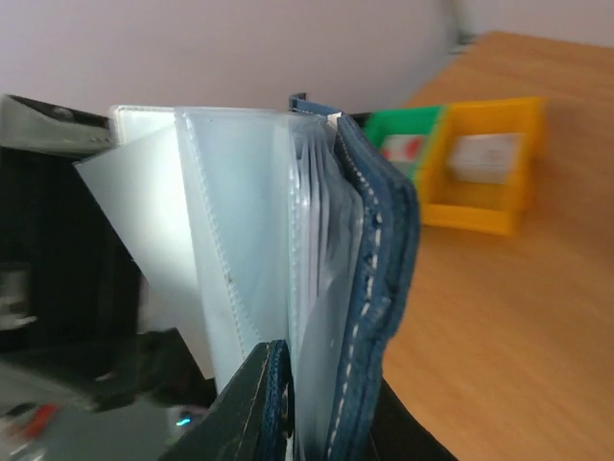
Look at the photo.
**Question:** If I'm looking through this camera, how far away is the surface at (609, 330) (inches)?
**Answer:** 14.4 inches from the camera.

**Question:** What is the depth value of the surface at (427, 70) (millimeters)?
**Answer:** About 838 millimeters.

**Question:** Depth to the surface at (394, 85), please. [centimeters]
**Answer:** 81.9 centimeters or so.

